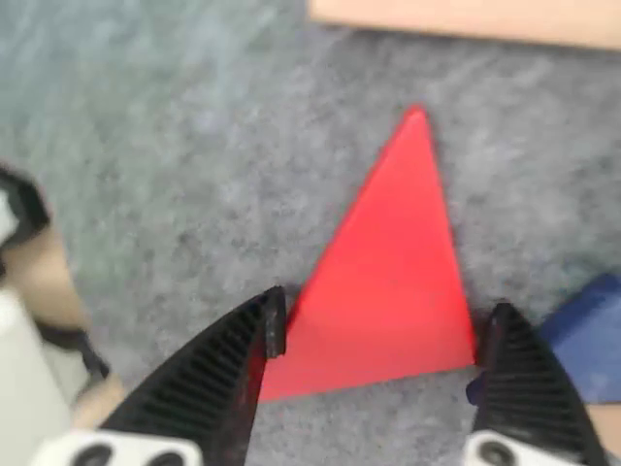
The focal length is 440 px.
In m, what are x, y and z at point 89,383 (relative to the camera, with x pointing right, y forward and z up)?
(-0.077, 0.146, -0.050)

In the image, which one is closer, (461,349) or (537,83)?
(537,83)

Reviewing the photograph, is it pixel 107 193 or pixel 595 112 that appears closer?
pixel 595 112

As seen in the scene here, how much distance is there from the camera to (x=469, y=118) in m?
0.094

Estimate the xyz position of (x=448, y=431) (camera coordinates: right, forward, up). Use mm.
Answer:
(40, 138, -62)

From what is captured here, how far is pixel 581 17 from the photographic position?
75 mm

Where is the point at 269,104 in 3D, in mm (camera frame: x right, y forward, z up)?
(-12, 99, 29)

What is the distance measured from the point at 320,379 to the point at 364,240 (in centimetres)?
4.6

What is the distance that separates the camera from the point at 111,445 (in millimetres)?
71

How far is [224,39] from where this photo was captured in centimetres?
9.4

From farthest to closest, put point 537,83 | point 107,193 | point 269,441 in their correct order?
point 269,441, point 107,193, point 537,83

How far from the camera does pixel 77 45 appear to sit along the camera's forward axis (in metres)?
0.098

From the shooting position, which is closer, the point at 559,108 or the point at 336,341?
the point at 559,108

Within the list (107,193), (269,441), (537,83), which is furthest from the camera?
(269,441)

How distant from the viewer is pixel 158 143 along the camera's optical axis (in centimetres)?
10.6

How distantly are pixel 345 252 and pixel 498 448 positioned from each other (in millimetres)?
51

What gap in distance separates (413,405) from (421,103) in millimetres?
90

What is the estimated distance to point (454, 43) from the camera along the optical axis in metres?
0.088

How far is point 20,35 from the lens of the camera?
0.099 m

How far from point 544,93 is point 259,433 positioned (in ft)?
0.428

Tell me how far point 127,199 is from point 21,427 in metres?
0.056

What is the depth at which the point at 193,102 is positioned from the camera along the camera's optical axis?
0.101 meters
